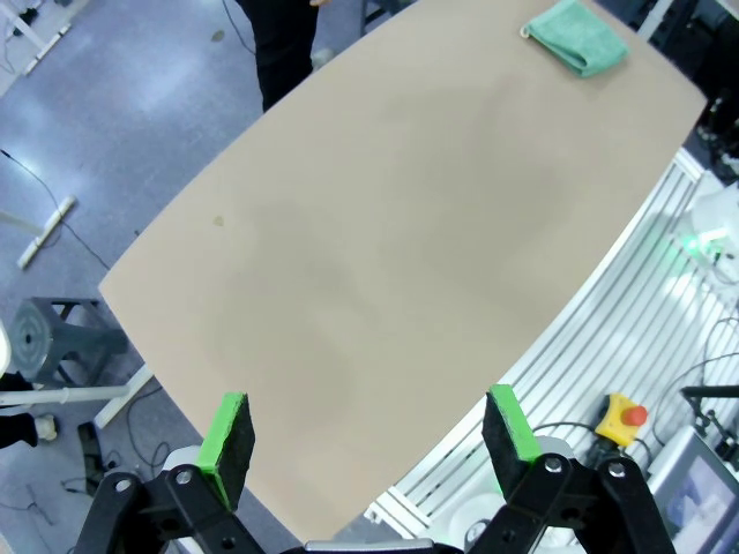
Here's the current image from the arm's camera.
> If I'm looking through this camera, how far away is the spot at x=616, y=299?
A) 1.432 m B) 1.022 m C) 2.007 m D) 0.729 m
D) 0.729 m
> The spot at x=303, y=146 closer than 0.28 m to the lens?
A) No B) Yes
A) No
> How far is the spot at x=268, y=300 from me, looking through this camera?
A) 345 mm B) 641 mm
B) 641 mm
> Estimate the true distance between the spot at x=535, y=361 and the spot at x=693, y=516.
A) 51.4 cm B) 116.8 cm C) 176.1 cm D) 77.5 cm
A) 51.4 cm
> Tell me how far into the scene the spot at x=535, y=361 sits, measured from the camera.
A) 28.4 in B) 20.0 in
A) 28.4 in
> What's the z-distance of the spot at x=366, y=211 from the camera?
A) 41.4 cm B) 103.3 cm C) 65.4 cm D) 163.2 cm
C) 65.4 cm
